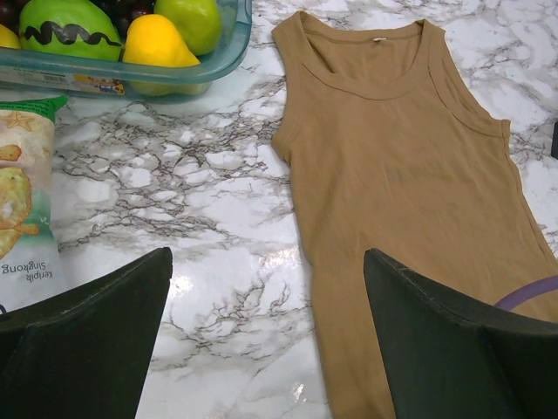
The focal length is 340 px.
Report the point-to-point distance between the chips bag near <21, 202> and the point at <235, 372>. Report lengths in m. Answer in JSON.
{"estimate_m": 0.228}
Report the point-to-point distance between the point at <315, 117> and the point at <53, 329>. Report lengths in m. Answer in JSON.
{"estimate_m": 0.384}
Report the point-to-point distance between the point at <313, 177> and the point at <287, 72>. Report lengths in m. Answer in JSON.
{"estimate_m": 0.147}
Report the point-to-point distance between the point at <216, 312> and the point at <288, 53>. Report lengths in m. Answer in JSON.
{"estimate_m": 0.326}
Which of these is closer to the viewer: the point at <315, 117> or the chips bag near <21, 202>? Answer in JSON.
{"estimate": "chips bag near <21, 202>"}
How far is the point at <53, 329> from where the picture was taken? Report lengths in m. Answer in JSON.
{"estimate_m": 0.073}
Which sits in front relative to the camera, the point at <235, 372> or the point at <288, 53>? Answer in JSON.
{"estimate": "point at <235, 372>"}
